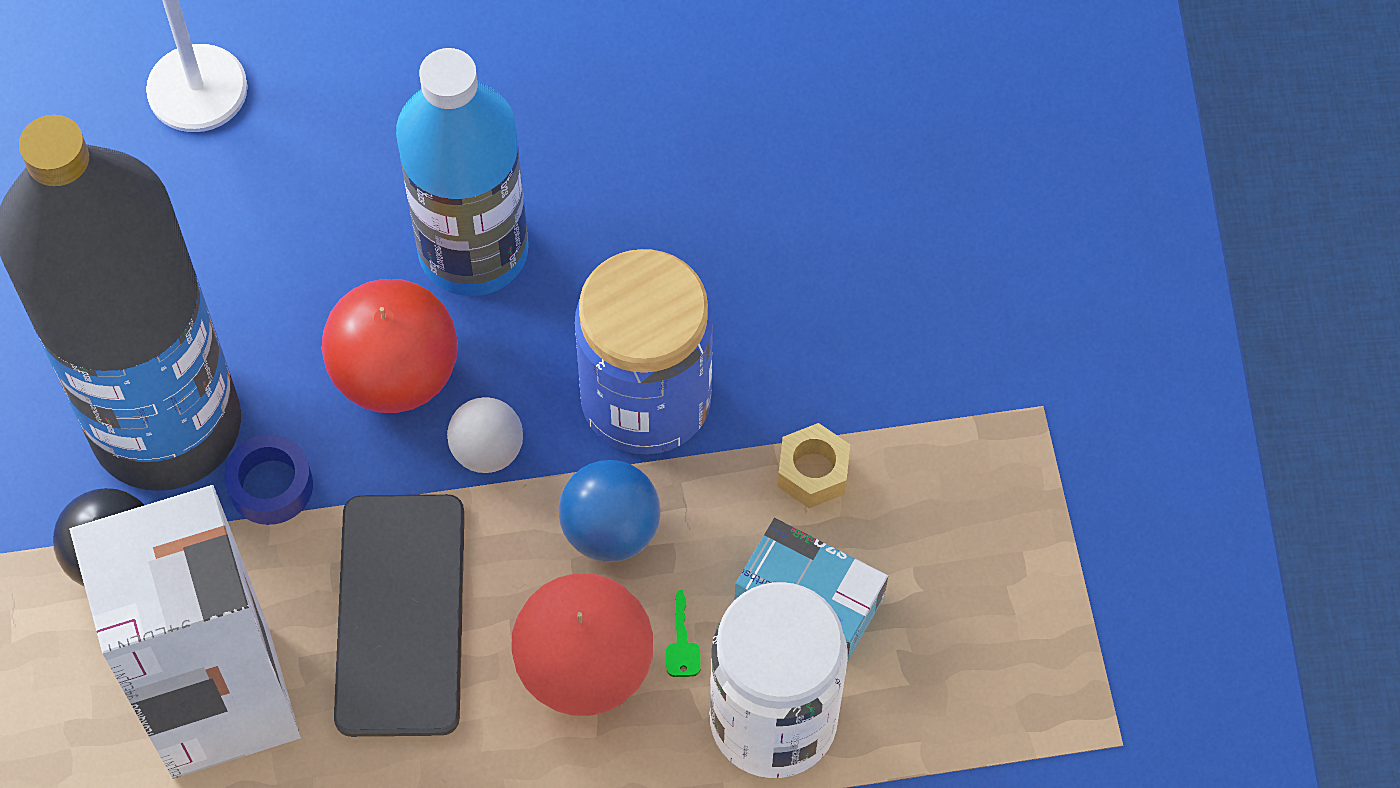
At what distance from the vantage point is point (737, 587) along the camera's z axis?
1483 mm

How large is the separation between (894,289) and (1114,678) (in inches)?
10.55

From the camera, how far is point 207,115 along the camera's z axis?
5.366 feet

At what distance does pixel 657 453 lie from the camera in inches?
60.98

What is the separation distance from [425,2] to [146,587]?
0.519m

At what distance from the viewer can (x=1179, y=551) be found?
1525 millimetres

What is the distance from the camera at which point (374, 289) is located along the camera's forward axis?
1519 mm

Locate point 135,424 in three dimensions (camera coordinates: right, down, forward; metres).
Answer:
(-0.304, 0.016, 1.457)

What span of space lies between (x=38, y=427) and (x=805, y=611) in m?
0.479

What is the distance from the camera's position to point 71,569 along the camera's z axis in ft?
4.832

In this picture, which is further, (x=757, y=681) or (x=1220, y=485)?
(x=1220, y=485)

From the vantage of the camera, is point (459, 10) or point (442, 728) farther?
point (459, 10)

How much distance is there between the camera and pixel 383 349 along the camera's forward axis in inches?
59.11

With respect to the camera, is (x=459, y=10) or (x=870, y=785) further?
(x=459, y=10)

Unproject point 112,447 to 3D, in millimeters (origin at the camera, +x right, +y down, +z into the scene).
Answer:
(-324, 30, 1490)

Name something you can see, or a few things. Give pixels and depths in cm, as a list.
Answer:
- box (818,573): 148.1 cm
- phone (400,616): 149.5 cm

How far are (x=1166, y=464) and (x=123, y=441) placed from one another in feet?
1.926

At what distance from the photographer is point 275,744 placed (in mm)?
1467
